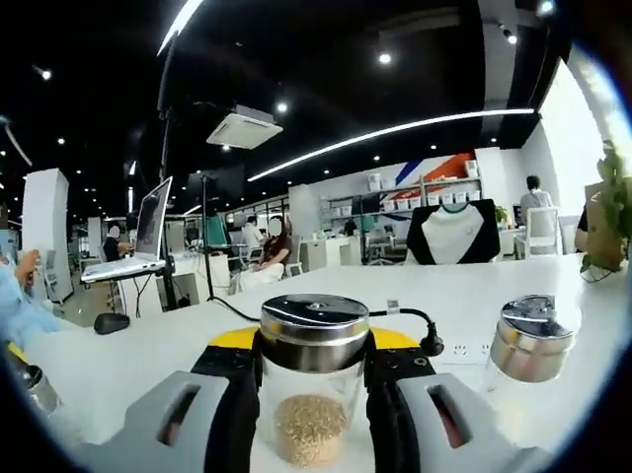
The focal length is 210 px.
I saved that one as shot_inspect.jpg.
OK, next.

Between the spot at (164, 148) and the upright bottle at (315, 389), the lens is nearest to the upright bottle at (315, 389).
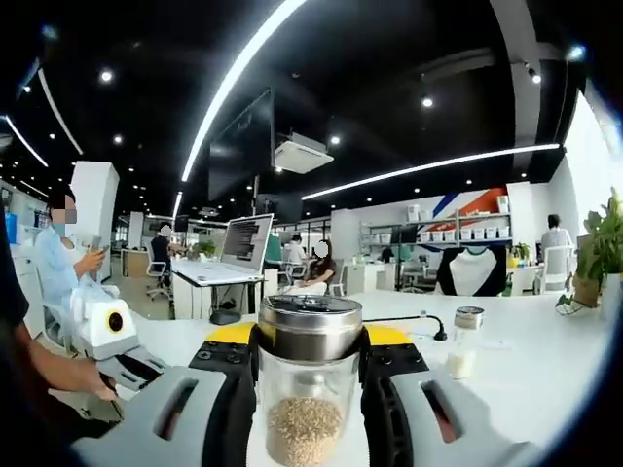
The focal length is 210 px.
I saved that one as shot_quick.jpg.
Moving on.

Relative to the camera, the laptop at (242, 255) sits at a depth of 81.4 centimetres.
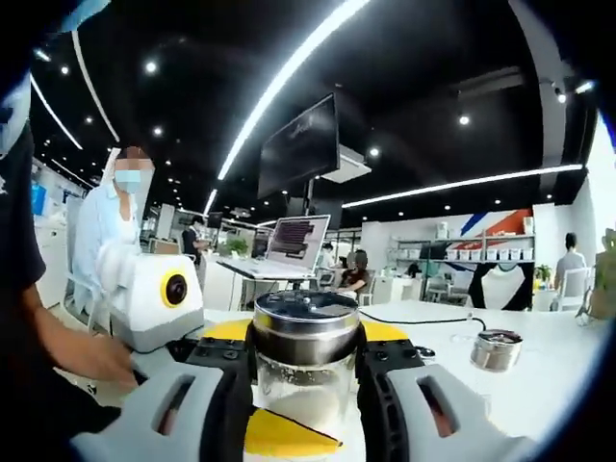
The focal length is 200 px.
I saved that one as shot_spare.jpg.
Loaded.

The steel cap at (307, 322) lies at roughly 8.1 centimetres from the camera.
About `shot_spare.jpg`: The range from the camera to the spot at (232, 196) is 611.2 centimetres.
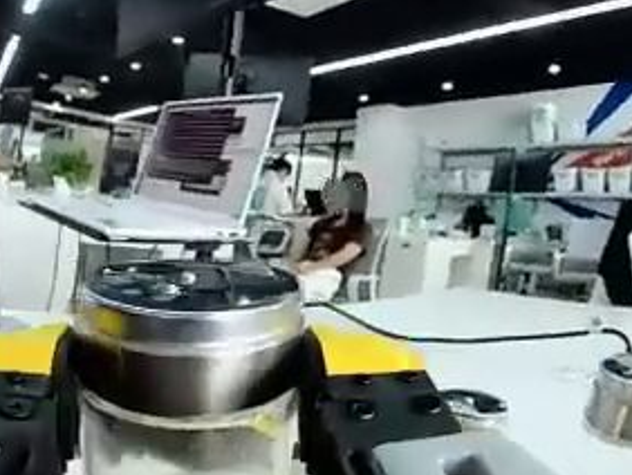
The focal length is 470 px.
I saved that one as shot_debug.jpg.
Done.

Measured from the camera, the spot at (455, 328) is 76.4 centimetres away.
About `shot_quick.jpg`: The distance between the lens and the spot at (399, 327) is 50.3 centimetres.
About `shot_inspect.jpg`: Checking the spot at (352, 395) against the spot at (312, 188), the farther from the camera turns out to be the spot at (312, 188).
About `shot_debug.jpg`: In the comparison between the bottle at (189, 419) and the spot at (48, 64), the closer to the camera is the bottle at (189, 419).
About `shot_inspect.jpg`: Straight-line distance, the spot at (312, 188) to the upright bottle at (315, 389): 561.8 centimetres.
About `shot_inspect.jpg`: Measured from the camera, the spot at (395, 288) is 51.3 centimetres away.
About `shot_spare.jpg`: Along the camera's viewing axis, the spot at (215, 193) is 594.8 centimetres out.
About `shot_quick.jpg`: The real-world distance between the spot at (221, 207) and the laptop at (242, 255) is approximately 557.5 centimetres.
